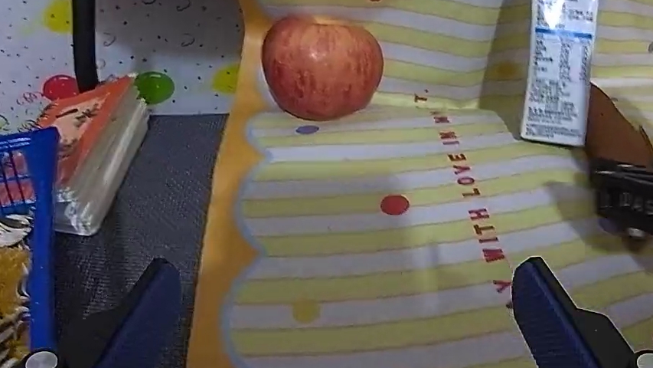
Please say whether the scrap appears left or right of the book in the photo.
(A) right
(B) left
-> (A)
For the book, the stationary target, which direction must the carton at (x=563, y=55) be moved horizontally in the image?
(A) left
(B) right
-> (A)
For reaching the scrap, does the carton at (x=563, y=55) go up or down in the picture?
(A) up
(B) down
-> (B)
